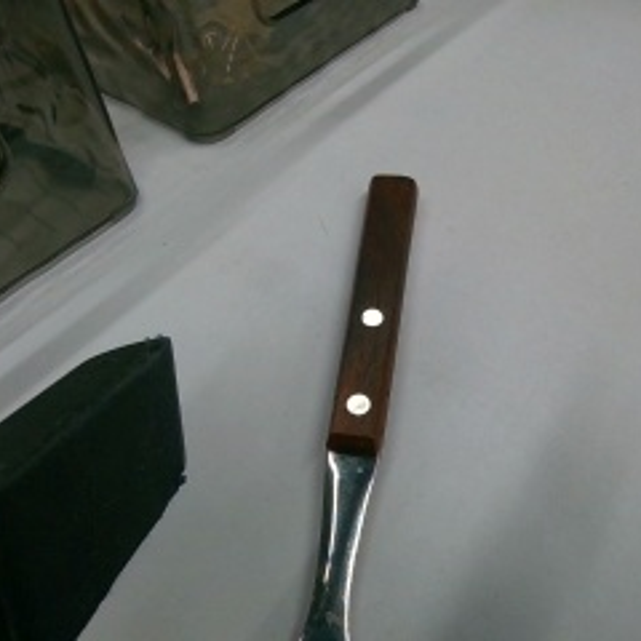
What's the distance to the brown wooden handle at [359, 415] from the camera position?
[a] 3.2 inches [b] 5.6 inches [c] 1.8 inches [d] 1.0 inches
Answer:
b
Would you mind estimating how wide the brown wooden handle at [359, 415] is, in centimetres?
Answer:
1.3 centimetres
